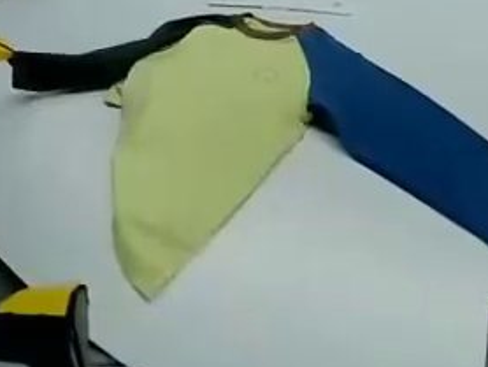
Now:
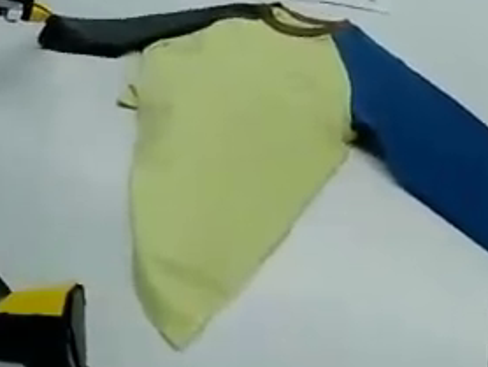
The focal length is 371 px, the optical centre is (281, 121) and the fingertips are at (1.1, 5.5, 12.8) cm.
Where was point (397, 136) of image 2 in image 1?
[352, 116]
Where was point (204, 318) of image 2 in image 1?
[172, 271]
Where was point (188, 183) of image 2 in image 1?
[163, 162]
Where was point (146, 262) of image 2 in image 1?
[124, 227]
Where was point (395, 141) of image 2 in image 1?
[350, 121]
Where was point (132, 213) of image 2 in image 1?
[113, 187]
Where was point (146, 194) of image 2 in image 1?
[127, 174]
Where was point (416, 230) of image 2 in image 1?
[373, 197]
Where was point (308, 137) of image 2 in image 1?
[269, 122]
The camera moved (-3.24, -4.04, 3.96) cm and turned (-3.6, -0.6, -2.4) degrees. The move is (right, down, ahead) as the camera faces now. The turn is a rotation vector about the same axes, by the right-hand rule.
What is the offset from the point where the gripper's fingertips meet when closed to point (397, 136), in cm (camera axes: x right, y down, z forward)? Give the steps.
Match in image 1: (352, 116)
Lens distortion: too large to triangulate
Depth ~ 34.3 cm
Right of the camera ~ 11.1 cm
Down from the camera ~ 1.4 cm
Offset = (right, down, depth) - fingertips = (11.1, 1.4, 34.3) - (1.1, 5.5, 12.8) = (10.0, -4.1, 21.5) cm
Between the fingers? no
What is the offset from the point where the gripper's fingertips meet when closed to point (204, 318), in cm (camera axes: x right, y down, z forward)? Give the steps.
Match in image 1: (172, 271)
Lens distortion: too large to triangulate
Depth ~ 23.7 cm
Right of the camera ~ -5.5 cm
Down from the camera ~ 14.2 cm
Offset = (right, down, depth) - fingertips = (-5.5, 14.2, 23.7) - (1.1, 5.5, 12.8) = (-6.6, 8.7, 10.9) cm
Between the fingers? no
